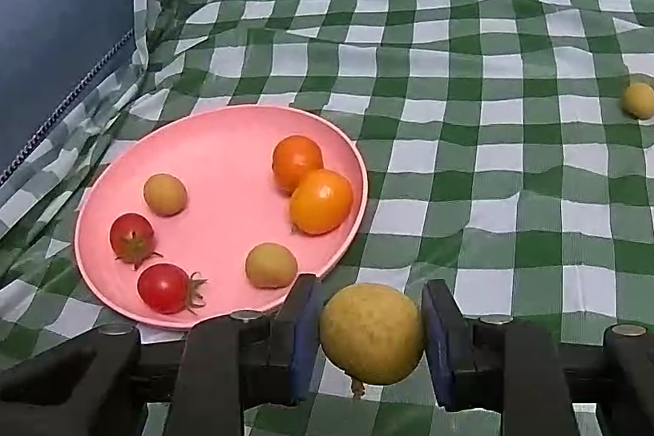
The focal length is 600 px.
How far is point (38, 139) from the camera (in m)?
0.446
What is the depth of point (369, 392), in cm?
28.9
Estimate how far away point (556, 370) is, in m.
0.080
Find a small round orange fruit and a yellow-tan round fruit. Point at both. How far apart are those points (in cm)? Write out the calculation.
Small round orange fruit: pixel (297, 155), depth ≈ 38.5 cm
Yellow-tan round fruit: pixel (369, 329), depth ≈ 12.1 cm
Difference in the image plane ≈ 5.9 cm
Depth difference = 38.5 - 12.1 = 26.4 cm
Straight-line distance = √(difference in the image plane² + depth difference²) = √(5.9² + 26.4²) = 27.1 cm
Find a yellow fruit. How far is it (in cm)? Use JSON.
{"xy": [640, 97], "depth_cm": 41.4}
